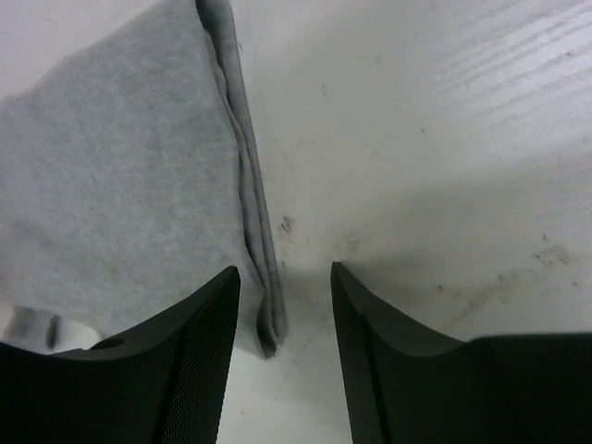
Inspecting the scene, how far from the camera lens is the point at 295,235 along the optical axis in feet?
0.521

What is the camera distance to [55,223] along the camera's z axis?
10.58 inches

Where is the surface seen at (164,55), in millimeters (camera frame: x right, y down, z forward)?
(-66, -84, 180)

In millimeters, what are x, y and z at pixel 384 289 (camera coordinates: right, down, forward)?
(34, 25, 141)

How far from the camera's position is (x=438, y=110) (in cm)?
11.8

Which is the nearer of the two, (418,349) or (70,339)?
(418,349)

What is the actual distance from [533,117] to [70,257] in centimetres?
29.0

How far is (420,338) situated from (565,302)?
65 mm

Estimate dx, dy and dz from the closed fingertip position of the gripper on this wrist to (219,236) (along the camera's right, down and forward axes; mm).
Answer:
(-34, -14, 32)

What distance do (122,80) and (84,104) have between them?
43mm

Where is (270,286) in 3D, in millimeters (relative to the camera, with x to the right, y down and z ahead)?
(-13, 29, 173)

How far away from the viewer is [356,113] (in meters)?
0.133

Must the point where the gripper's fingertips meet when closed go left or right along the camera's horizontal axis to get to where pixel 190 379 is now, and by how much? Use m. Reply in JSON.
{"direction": "left", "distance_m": 0.020}

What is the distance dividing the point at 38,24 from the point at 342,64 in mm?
230

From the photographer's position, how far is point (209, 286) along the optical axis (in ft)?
0.397

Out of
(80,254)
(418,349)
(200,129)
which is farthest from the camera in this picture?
(80,254)

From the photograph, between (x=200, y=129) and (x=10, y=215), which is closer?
(x=200, y=129)

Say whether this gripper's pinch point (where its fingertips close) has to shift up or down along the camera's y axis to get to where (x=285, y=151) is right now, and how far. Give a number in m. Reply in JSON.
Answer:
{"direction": "up", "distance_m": 0.050}

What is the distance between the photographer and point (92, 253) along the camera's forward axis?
0.249m

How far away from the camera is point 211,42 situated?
163 mm

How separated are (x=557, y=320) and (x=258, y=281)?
0.380 ft

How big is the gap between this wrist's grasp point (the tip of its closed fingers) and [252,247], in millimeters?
31

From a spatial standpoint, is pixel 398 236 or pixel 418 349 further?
pixel 398 236

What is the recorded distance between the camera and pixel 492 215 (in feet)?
0.379

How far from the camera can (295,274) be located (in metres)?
0.163

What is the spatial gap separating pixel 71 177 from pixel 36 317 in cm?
16.5

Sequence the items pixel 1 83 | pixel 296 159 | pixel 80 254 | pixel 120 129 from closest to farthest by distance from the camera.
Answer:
pixel 296 159 < pixel 120 129 < pixel 80 254 < pixel 1 83
